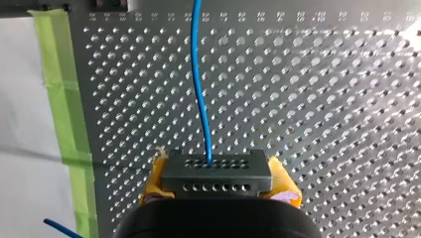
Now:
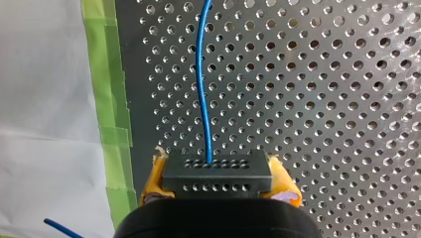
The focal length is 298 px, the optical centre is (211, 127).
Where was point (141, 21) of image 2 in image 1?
[112, 220]
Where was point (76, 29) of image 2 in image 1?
[68, 214]
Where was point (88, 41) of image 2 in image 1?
[76, 223]
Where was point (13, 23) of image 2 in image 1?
[24, 199]
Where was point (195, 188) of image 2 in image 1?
moved
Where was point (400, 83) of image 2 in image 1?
out of view
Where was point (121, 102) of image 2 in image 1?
out of view
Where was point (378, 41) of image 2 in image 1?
out of view
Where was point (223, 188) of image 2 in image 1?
moved
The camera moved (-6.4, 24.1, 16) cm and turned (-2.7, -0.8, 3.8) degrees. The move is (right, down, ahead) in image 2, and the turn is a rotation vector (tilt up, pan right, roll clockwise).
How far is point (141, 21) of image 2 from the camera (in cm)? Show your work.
In image 1: (112, 220)
Lens distortion: small
Without the rotation = (112, 220) rotated by (2.7, 0.8, -3.8) degrees = (124, 211)
Parallax in y = 211 - 21 = 190 px
Pixels from centre = 211 - 127 = 84 px
Depth = (focal length * move down - pixels from centre * move ahead) / parallax = (298 * 24.1 - 84 * 16) / 190 = (7181.8 - 1344) / 190 = 5837.8 / 190 = 30.7 cm
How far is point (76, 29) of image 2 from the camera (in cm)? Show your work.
In image 1: (68, 214)
Lens distortion: small
Without the rotation = (68, 214) rotated by (2.7, 0.8, -3.8) degrees = (80, 207)
Parallax in y = 207 - 29 = 178 px
Pixels from centre = 207 - 127 = 80 px
Depth = (focal length * move down - pixels from centre * move ahead) / parallax = (298 * 24.1 - 80 * 16) / 178 = (7181.8 - 1280) / 178 = 5901.8 / 178 = 33.2 cm
